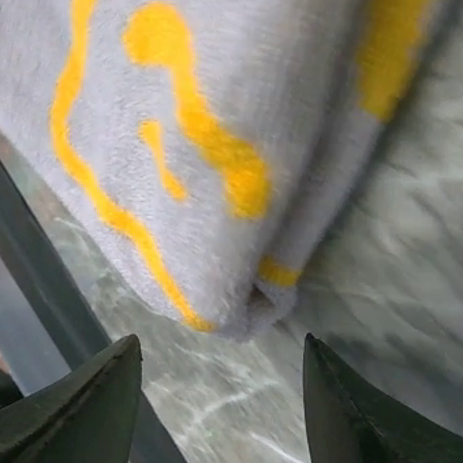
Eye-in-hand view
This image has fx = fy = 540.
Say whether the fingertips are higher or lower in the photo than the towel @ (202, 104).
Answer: In the photo, the fingertips appear lower than the towel @ (202, 104).
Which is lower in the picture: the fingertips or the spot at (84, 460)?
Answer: In the picture, the spot at (84, 460) appears lower than the fingertips.
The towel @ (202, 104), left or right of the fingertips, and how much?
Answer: 1 millimeter to the left.
